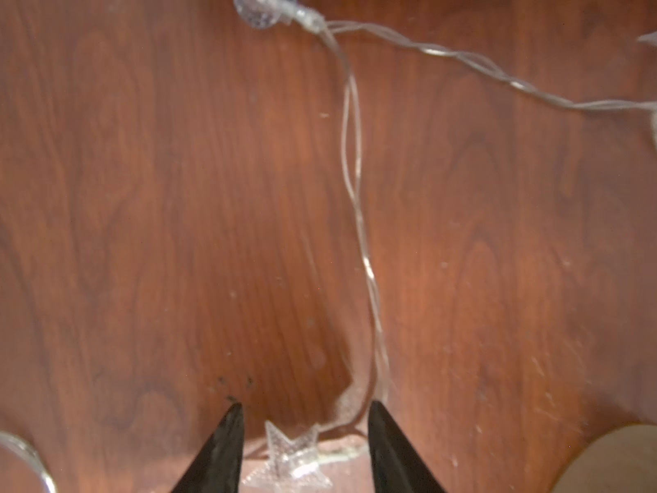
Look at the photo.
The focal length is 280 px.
[request] The surface at (x=246, y=337) is how far from the camera in centimeters?
[reply] 9.9
[request] Which is nearer in depth, the surface at (x=395, y=467) or the surface at (x=247, y=319)?
[reply] surface at (x=395, y=467)
[request] how far is it the surface at (x=292, y=297) to the surface at (x=88, y=407)
[centimeters]
[reply] 7.8
[request] If I'm looking through this camera, how far away is the surface at (x=5, y=115) in centimeters?
[reply] 8.0
